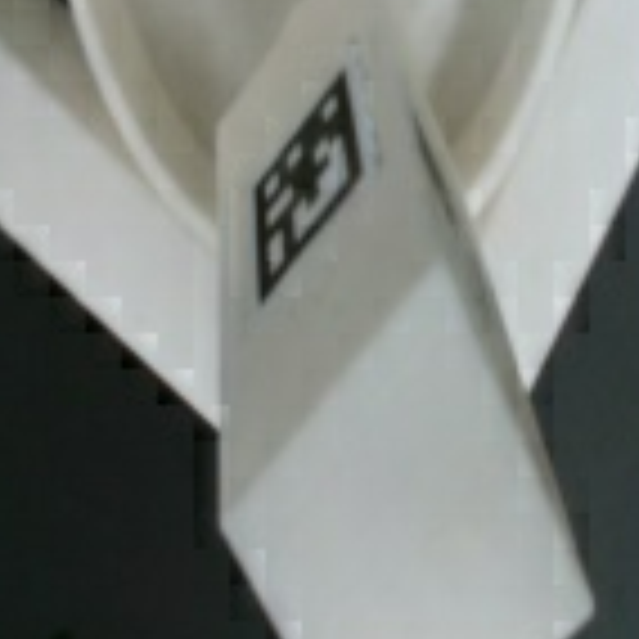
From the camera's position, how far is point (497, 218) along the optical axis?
0.145 m

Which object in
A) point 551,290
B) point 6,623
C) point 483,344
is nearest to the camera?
point 483,344

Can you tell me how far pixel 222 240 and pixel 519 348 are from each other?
0.066 m

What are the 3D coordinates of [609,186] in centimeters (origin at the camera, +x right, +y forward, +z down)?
(5.9, 14.2, -1.5)

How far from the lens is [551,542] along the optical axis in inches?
3.58

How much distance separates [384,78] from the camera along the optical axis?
0.110m

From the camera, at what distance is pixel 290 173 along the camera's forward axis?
119mm

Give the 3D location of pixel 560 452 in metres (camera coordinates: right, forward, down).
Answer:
(0.065, 0.190, 0.020)

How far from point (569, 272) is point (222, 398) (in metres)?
0.079

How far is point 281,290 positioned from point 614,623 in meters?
0.141

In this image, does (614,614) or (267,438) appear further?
(614,614)

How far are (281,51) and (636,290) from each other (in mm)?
99

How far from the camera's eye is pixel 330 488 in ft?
0.298

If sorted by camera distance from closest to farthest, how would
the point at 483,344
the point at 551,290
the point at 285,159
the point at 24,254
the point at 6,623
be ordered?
1. the point at 483,344
2. the point at 285,159
3. the point at 551,290
4. the point at 24,254
5. the point at 6,623

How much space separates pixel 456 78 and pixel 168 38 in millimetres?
65

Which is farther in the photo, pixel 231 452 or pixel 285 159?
pixel 285 159

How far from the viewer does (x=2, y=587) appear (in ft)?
0.685

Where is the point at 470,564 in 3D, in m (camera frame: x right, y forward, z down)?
(0.020, 0.092, 0.018)

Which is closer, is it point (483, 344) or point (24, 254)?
point (483, 344)

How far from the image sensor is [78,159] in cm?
14.8

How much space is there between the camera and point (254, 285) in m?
0.112

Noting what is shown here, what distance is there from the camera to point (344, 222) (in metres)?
0.102

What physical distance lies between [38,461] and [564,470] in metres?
0.144
